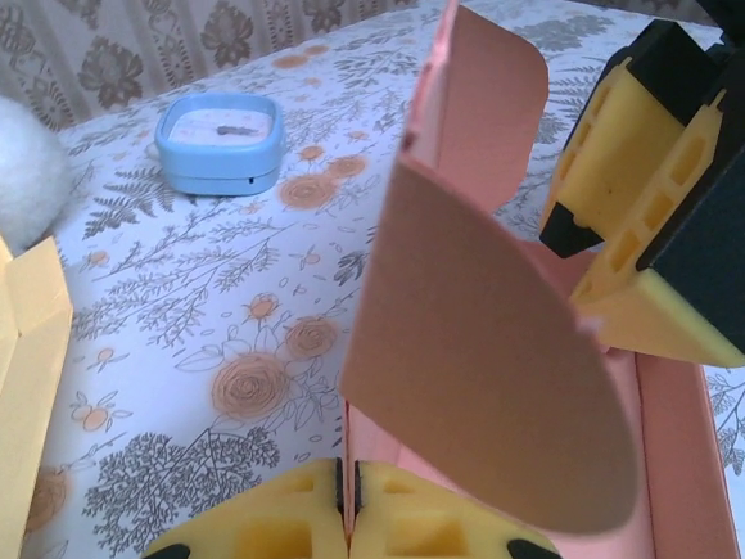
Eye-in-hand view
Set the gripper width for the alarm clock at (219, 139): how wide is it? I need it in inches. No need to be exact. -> 4
